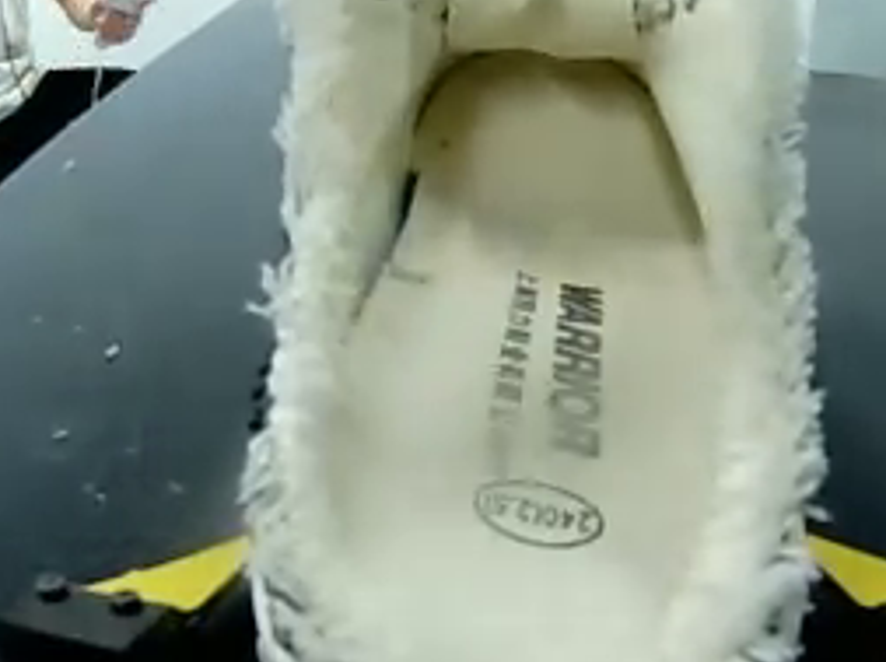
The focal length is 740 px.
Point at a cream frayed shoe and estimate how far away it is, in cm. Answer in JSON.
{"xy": [541, 453], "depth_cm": 10.9}
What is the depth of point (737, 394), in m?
0.088
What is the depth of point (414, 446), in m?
0.106
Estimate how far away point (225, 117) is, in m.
0.298
